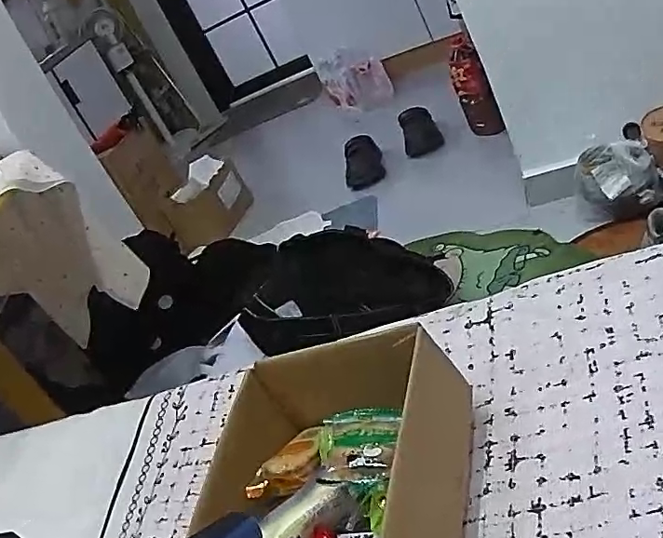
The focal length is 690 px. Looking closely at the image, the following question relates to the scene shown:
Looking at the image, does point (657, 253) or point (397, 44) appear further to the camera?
point (397, 44)

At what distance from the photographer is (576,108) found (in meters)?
1.43

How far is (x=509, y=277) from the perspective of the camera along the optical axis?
139.4 centimetres

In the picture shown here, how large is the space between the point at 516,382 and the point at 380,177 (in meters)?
1.54

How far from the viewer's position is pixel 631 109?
55.11 inches

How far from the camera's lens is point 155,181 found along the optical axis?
2.20 metres

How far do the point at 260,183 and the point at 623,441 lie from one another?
7.101 feet

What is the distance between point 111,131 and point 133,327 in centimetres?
83.7

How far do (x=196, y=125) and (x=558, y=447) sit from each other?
3.21 meters

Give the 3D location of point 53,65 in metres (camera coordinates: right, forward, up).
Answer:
(-1.214, 2.722, 0.874)

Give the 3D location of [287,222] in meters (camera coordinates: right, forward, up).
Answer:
(-0.134, 2.074, 0.138)

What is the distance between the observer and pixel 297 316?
1.25m

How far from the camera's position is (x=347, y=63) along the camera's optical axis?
8.301 feet

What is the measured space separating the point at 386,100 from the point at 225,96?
1.24 m

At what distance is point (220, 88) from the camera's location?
346.5 cm

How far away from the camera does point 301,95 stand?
3.10m

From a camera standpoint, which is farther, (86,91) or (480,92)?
(86,91)

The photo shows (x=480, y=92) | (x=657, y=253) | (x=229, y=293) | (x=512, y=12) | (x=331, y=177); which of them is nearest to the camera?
(x=657, y=253)

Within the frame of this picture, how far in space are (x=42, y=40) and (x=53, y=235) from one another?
1988 mm

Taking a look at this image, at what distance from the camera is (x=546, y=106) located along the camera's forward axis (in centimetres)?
145.0

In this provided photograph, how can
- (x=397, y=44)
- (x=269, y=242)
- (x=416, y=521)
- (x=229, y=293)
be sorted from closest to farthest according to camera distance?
(x=416, y=521)
(x=229, y=293)
(x=269, y=242)
(x=397, y=44)

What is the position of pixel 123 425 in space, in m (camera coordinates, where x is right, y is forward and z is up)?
(-0.247, 0.769, -0.173)

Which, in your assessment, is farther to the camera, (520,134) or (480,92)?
(480,92)
